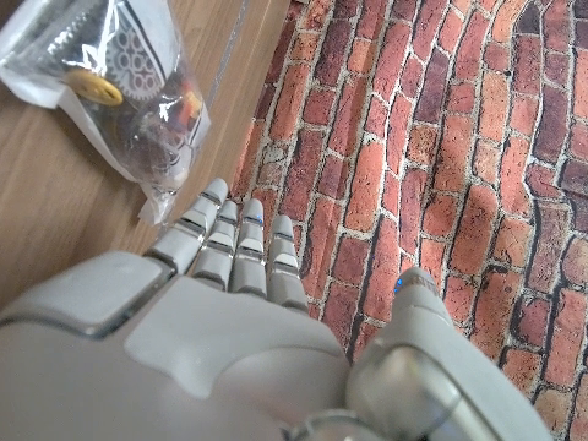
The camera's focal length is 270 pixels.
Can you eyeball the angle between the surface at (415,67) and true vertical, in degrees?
23
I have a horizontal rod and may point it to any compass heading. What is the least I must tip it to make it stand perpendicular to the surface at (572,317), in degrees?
2
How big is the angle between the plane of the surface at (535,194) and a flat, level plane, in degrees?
82
